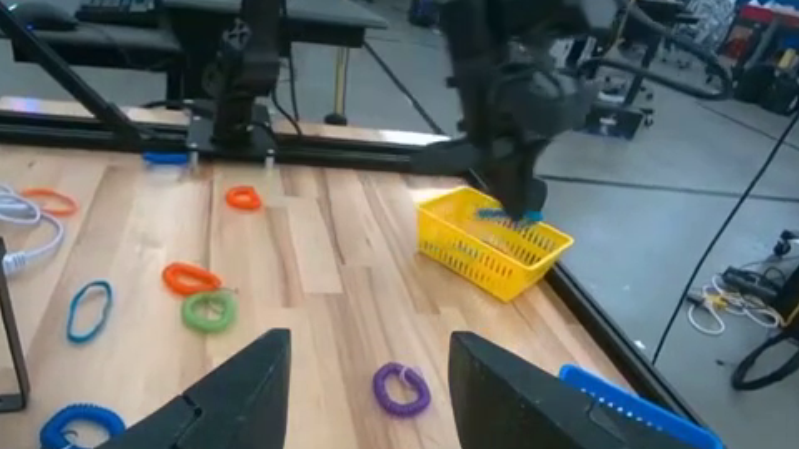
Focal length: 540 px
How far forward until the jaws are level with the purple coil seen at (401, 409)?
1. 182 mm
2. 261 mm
2
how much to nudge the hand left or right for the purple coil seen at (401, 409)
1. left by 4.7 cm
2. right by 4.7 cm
2
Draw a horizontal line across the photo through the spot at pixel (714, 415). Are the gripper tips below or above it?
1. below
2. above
2
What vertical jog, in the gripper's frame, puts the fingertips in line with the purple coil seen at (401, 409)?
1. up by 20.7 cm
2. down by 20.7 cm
2
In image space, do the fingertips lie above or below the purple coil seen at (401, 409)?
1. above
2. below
1
